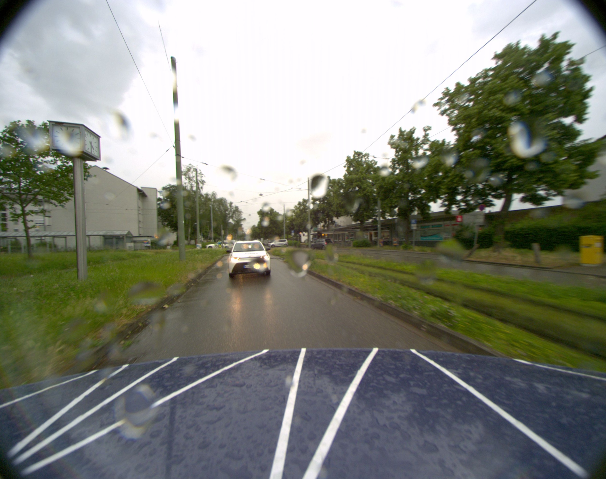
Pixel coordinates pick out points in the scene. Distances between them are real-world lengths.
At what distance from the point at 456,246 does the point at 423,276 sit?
16.7 meters

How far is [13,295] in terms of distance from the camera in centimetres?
524

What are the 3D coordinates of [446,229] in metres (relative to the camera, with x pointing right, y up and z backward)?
(18.70, 1.60, -27.94)

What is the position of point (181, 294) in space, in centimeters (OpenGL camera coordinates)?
(-390, -165, -675)

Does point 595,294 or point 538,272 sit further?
point 538,272

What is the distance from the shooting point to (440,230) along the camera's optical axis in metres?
24.3

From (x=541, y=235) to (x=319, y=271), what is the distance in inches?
679

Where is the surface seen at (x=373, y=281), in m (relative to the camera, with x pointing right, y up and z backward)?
(2.29, -1.32, -7.06)

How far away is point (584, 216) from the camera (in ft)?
45.3

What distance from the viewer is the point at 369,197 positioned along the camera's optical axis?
26.0 meters

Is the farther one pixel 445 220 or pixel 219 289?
pixel 445 220

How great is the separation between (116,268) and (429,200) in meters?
20.7

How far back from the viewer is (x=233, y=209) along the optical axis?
246ft

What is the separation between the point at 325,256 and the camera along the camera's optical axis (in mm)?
16010

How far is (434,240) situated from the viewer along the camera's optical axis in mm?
24865

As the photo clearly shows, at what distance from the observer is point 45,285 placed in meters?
5.95

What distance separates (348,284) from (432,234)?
23.0m

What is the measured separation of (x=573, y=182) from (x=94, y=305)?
69.5ft

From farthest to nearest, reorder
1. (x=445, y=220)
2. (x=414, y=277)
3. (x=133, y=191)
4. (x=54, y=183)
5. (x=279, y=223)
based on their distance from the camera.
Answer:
(x=279, y=223), (x=133, y=191), (x=445, y=220), (x=54, y=183), (x=414, y=277)

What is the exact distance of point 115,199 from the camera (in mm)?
37834

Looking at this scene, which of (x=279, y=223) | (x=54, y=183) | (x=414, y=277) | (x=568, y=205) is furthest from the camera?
(x=279, y=223)

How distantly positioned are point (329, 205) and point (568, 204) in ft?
89.2
